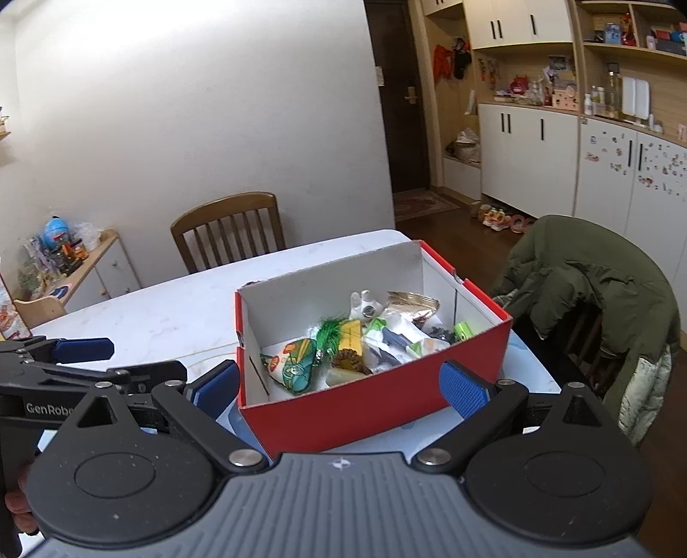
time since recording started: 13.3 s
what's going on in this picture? a red and white box full of assorted items sits on a white table in a home, with a black gripper with blue pads in front of it.
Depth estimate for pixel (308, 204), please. 139.3 centimeters
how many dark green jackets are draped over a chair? just one
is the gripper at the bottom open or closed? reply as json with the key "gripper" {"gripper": "open"}
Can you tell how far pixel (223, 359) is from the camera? 46.7 centimeters
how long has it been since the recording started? 13.3 s
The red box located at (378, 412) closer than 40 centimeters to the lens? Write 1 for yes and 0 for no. 1
